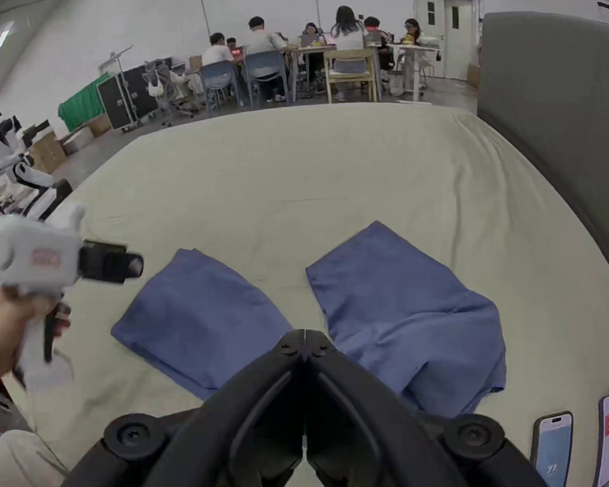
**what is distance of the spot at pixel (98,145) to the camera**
4.149 m

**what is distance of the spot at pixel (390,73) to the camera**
3.092 m

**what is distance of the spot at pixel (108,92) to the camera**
3.332 m

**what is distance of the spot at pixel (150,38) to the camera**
4.050 m

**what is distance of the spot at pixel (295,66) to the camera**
2.769 m

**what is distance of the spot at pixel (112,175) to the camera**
0.887 m

